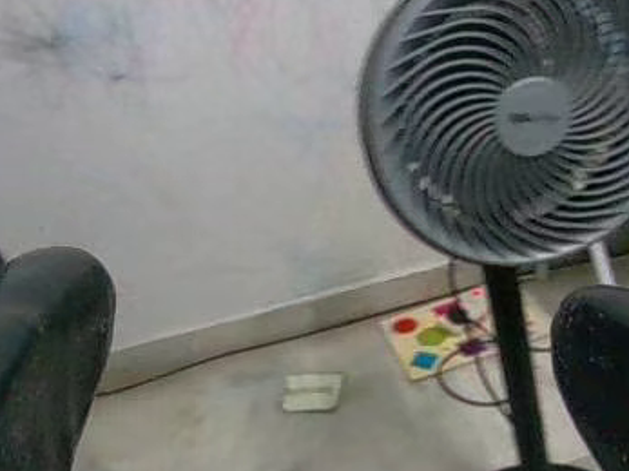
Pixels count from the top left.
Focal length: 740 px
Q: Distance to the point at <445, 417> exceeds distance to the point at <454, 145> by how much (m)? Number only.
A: 0.599
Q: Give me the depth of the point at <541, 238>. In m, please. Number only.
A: 0.624
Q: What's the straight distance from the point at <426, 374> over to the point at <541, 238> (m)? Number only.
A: 0.699
